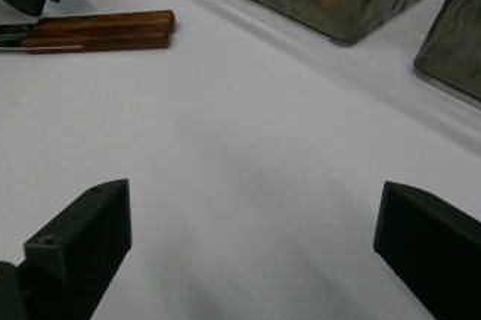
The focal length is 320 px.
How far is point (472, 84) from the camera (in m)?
0.163
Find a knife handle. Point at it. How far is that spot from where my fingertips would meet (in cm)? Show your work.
Where the fingertips would meet: at (246, 191), depth ≈ 11.2 cm
Knife handle: at (126, 30), depth ≈ 20.9 cm
Ahead = object depth − fingertip depth = 20.9 − 11.2 = 9.7 cm
Right of the fingertips ≈ -7.1 cm
Down from the fingertips ≈ -10.0 cm
Straight-line distance = √(ahead² + right² + down²) = √(9.7² + (-7.1)² + (-10.0)²) = 15.6 cm
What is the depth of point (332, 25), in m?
0.199
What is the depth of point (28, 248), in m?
0.060
